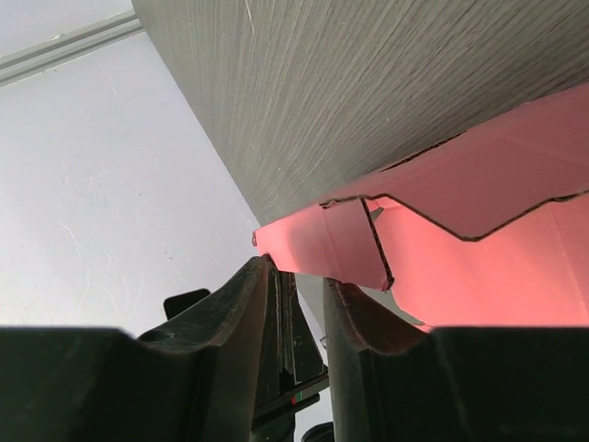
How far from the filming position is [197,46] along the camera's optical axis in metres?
0.433

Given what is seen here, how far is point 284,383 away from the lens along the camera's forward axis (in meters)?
0.215

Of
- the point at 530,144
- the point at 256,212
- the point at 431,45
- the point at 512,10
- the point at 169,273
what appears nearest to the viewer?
the point at 530,144

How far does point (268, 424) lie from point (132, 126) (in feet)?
2.086

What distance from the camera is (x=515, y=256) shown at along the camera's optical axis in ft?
0.507

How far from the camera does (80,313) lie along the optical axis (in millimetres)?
649

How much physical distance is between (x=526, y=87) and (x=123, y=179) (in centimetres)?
68.8

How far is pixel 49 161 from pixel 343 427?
2.459 feet

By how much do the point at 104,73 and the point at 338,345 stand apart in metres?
0.779

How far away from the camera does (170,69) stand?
65.8cm

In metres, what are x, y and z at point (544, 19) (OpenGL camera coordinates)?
(0.070, 0.056, -0.104)

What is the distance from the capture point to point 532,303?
0.507 feet

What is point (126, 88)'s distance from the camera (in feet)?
2.330

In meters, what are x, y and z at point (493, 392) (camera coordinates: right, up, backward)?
(0.017, -0.014, -0.031)

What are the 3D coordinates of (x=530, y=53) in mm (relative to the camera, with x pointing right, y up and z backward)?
(71, 50, -112)

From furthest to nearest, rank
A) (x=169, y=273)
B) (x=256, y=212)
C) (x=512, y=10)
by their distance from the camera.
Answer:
1. (x=169, y=273)
2. (x=256, y=212)
3. (x=512, y=10)

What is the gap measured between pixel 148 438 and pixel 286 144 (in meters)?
0.313

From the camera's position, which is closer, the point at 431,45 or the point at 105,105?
the point at 431,45

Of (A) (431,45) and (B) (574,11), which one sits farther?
(A) (431,45)

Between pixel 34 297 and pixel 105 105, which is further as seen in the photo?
pixel 105 105

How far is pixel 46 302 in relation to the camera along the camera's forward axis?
64.1 centimetres

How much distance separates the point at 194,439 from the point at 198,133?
71.6 cm

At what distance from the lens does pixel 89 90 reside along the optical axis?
27.38 inches
